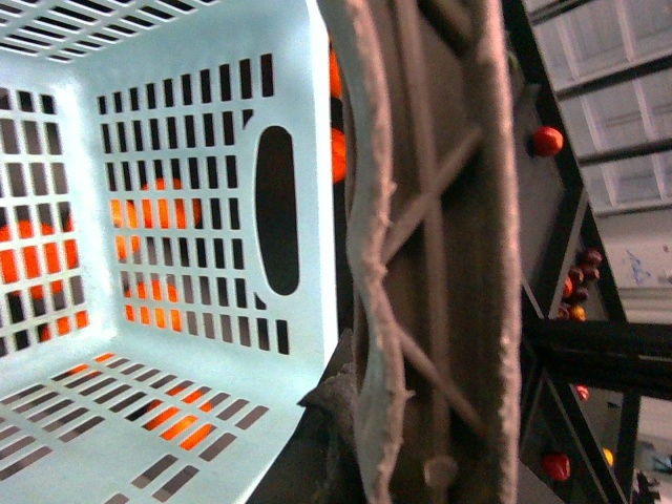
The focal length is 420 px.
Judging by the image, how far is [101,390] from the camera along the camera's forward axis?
0.863 feet

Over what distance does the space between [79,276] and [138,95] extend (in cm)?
14.0

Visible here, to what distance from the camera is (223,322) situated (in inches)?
12.21

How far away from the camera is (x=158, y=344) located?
1.060ft

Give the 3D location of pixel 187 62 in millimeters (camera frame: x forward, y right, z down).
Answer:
(264, -94, -124)

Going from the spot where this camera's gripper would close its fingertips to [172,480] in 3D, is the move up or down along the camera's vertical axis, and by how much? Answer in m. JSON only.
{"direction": "down", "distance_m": 0.099}

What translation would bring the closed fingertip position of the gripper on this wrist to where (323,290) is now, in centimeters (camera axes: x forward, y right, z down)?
(16.1, -1.6, -0.1)

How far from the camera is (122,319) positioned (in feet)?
1.10

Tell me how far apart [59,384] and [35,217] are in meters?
0.12

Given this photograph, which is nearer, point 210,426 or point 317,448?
point 317,448

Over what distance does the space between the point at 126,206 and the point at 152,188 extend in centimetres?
3.2

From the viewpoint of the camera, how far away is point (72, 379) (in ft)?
0.90

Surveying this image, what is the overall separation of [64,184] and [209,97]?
126 millimetres

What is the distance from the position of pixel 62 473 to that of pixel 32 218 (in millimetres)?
148

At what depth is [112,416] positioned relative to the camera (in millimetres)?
264

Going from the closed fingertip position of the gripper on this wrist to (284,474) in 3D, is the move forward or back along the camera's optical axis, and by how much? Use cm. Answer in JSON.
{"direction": "back", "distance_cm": 3.8}

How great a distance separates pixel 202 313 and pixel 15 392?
5.08 inches

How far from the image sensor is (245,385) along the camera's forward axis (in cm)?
29.0

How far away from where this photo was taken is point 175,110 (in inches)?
11.03

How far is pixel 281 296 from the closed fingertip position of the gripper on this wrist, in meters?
0.18

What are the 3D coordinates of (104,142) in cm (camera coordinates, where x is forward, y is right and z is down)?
(30.2, -16.8, -8.4)

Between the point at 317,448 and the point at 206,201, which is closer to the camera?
the point at 317,448

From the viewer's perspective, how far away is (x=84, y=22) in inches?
9.17

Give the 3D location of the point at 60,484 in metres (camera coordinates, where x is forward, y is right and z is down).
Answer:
(0.216, -0.143, 0.118)
